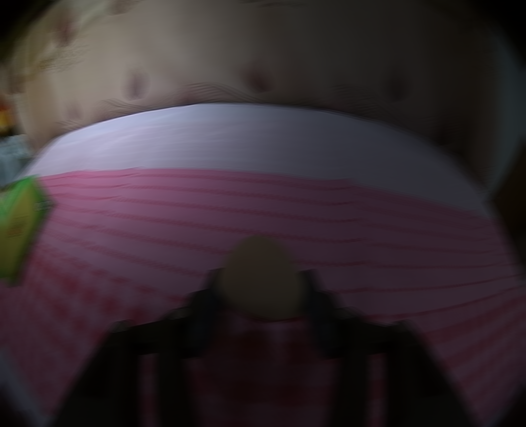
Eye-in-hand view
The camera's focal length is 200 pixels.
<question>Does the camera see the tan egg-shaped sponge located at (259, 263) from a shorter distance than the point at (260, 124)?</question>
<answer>yes</answer>
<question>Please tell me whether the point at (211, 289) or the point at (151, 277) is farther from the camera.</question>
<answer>the point at (151, 277)</answer>
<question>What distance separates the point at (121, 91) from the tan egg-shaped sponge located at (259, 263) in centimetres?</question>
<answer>approx. 50.1 cm</answer>
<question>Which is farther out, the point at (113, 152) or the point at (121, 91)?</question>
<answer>the point at (121, 91)</answer>
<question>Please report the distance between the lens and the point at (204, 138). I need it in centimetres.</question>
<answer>approx. 24.4 cm</answer>
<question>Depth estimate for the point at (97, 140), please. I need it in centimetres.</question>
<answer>approx. 28.1 cm</answer>
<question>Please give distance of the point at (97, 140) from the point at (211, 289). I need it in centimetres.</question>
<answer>approx. 41.3 cm</answer>
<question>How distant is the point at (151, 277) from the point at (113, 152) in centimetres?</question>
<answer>approx. 24.1 cm</answer>
